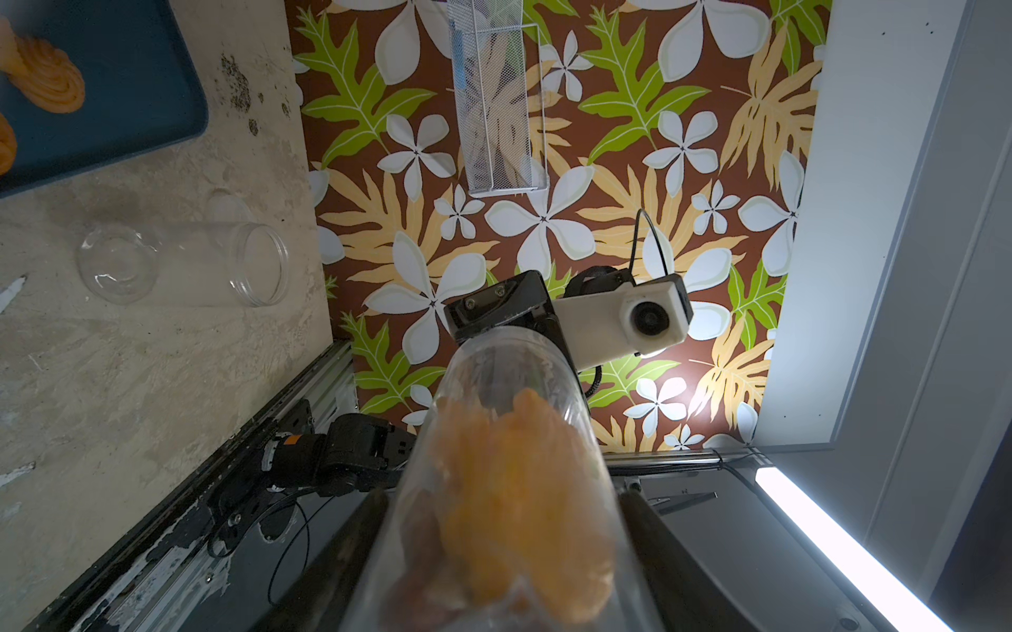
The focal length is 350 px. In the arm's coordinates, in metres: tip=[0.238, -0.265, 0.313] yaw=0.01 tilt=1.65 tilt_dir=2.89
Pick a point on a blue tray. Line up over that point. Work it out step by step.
Blue tray: pixel (142, 110)
Going straight down, the gripper lands: left of the picture
Error right in the picture ~ -0.321 m (as if seen from straight overhead; perspective puts the point's pixel right of the landing spot)
Error up in the picture ~ -0.022 m
Picture right, in the arm's axes = (cos(yaw), sin(yaw)) = (cos(0.01), sin(0.01)) = (1.000, 0.010)
Picture up, in the arm's axes = (-sin(yaw), cos(yaw)) = (-0.010, 1.000)
Move = error right * picture right + error up * picture up = -0.321 * (1.000, 0.010) + (-0.022) * (-0.010, 1.000) = (-0.321, -0.025) m
Goal = tip + move = (0.238, -0.265) + (-0.321, -0.025) = (-0.083, -0.290) m
Length of the move = sqrt((-0.321)**2 + (-0.025)**2) = 0.322 m
Already lined up (within 0.02 m)? 0.322 >= 0.02, so no
